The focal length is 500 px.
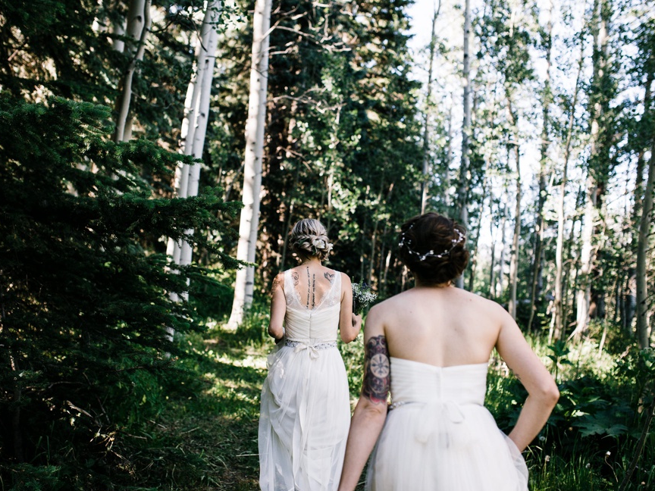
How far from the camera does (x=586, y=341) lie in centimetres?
1327

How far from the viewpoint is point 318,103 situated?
41.3ft

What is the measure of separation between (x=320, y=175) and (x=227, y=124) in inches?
165

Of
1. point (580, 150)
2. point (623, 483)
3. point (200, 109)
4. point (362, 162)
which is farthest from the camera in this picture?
point (362, 162)

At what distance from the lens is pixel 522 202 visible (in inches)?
1258

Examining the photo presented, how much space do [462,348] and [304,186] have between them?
50.1 feet

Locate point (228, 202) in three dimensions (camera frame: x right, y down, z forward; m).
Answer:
(-0.78, -0.34, 3.94)

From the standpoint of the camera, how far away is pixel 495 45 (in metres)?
15.6

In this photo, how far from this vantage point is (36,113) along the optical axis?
2752 millimetres

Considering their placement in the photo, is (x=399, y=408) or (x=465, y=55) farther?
(x=465, y=55)

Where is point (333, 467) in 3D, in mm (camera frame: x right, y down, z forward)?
(48, 1920, 4337)

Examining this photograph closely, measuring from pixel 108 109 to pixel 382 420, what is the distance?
7.56 ft

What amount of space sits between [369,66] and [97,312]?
68.4 feet

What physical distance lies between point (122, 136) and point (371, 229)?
52.9 feet

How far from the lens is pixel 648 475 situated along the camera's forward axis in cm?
399

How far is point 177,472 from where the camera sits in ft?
15.3

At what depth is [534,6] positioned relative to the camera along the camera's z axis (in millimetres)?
16579

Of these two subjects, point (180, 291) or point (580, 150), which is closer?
point (180, 291)

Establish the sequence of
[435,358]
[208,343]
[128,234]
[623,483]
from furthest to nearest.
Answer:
[208,343], [128,234], [623,483], [435,358]

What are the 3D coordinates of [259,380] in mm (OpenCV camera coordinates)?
(-1142, 2275, 8420)

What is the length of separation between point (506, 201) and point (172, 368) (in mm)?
30338

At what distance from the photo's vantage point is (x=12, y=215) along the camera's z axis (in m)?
3.60

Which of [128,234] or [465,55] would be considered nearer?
[128,234]
